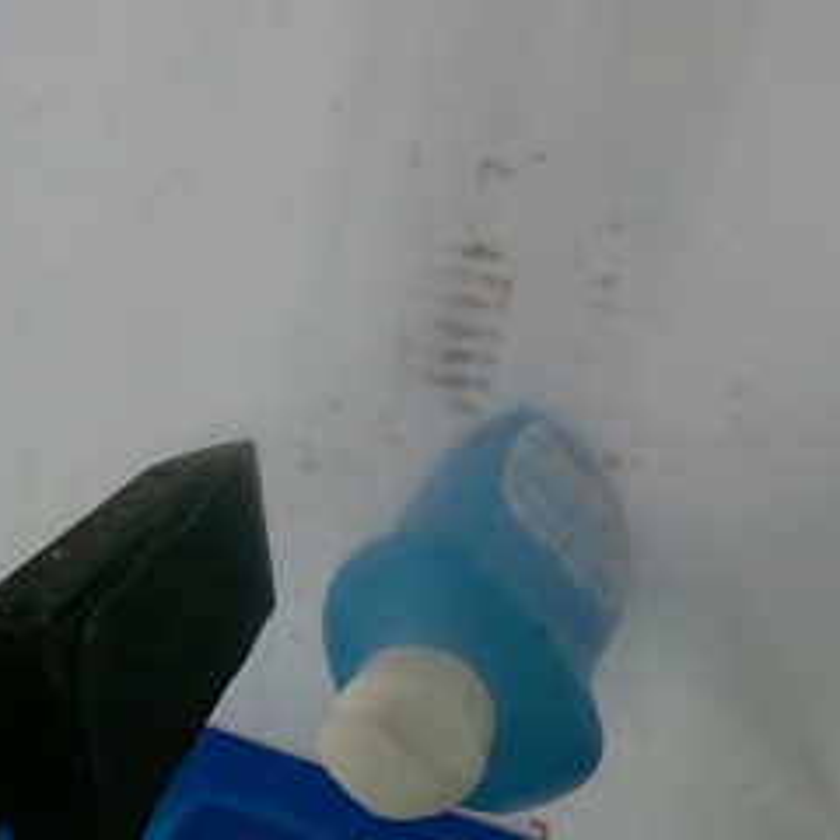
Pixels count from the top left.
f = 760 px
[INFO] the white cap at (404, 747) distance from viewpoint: 14.3 cm
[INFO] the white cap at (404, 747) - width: 3.2 cm
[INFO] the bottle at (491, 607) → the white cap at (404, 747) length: 3.7 cm
